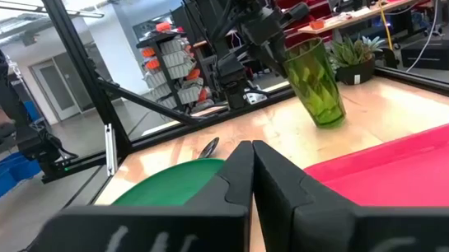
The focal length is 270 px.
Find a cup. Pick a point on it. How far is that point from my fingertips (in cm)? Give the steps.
Where the fingertips would meet: at (249, 149), depth: about 10.9 cm
Cup: at (317, 83), depth: about 48.9 cm
Forward = object depth - fingertip depth = 48.9 - 10.9 = 38.0 cm
Right of the fingertips: about 16.2 cm
Down from the fingertips: about -5.7 cm
Total distance = sqrt(forward^2 + right^2 + down^2) = sqrt(38.0^2 + 16.2^2 + (-5.7)^2) = 41.7 cm
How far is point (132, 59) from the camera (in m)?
5.195
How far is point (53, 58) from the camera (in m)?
4.705
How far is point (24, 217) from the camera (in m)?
2.474
